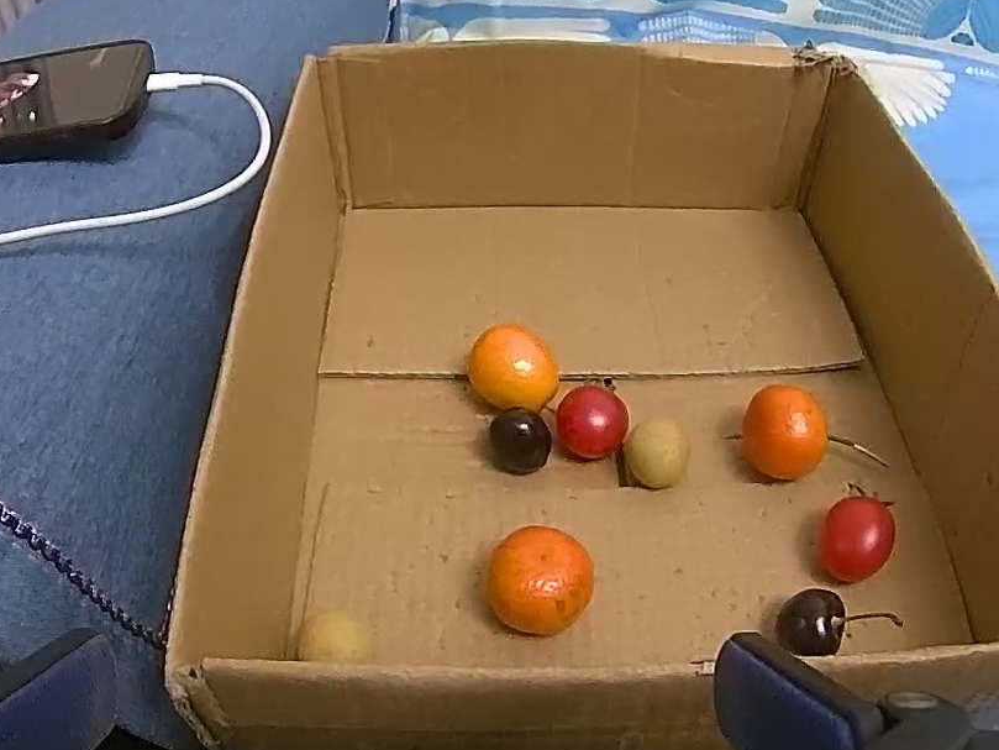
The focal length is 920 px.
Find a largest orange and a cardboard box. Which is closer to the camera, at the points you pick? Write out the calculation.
Largest orange: pixel (539, 571), depth: about 31.2 cm
Cardboard box: pixel (703, 225), depth: about 48.6 cm
Compare the depths: 31.2 < 48.6
Closer: largest orange
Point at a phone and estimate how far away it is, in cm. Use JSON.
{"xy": [58, 103], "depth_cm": 33.9}
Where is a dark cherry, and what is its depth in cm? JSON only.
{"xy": [518, 436], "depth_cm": 37.4}
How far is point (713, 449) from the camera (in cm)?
38.6
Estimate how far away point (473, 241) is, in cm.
48.4
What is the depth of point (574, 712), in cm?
21.9
